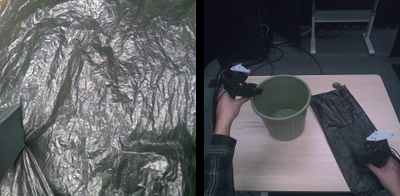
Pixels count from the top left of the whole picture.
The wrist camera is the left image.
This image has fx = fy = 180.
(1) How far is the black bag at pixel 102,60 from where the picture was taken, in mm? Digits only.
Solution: 132
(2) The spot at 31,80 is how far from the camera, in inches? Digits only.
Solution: 4.8
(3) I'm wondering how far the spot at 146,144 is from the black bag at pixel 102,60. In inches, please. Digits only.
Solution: 2.6
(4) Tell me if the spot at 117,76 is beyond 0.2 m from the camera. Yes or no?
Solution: no
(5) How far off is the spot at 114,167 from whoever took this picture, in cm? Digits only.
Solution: 10.1
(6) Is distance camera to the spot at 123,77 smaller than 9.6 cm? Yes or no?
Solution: no
